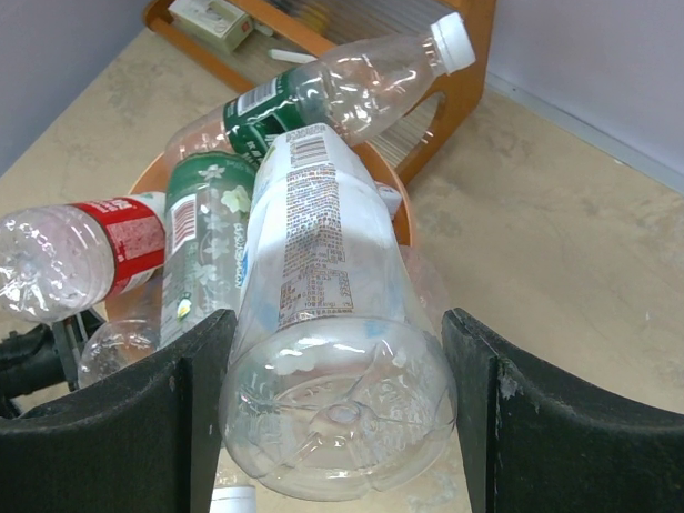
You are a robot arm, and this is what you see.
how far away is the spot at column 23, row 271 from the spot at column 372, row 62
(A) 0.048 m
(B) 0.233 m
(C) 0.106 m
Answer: B
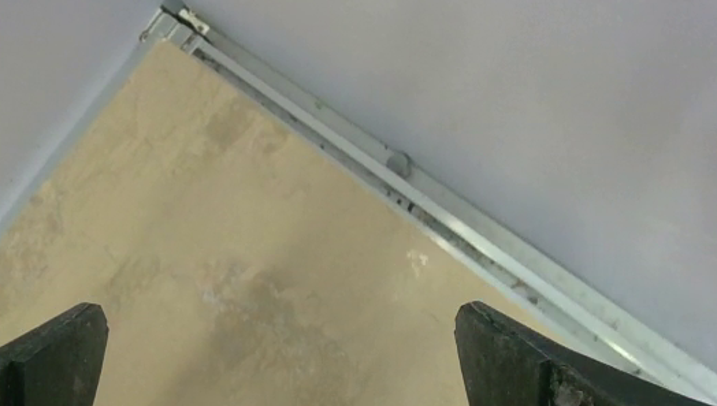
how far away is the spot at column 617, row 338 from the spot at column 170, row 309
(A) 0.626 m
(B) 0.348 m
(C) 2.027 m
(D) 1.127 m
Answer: B
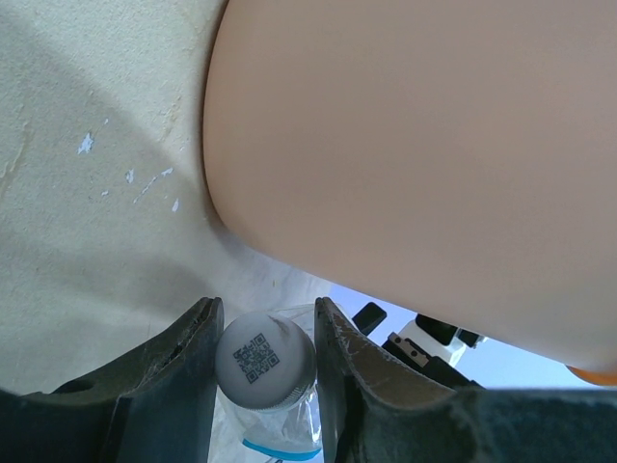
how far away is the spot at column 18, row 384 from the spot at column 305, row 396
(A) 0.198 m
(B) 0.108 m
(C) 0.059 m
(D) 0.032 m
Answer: B
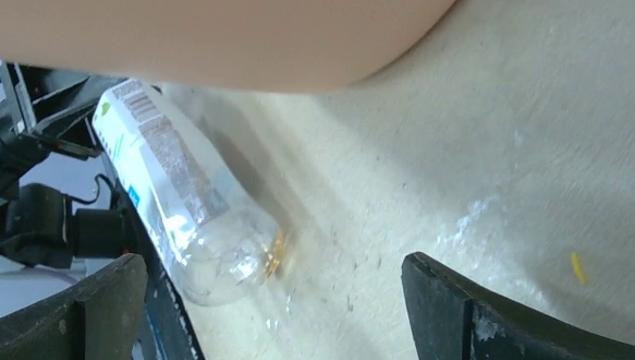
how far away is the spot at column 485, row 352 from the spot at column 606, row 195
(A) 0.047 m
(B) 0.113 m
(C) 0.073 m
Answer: C
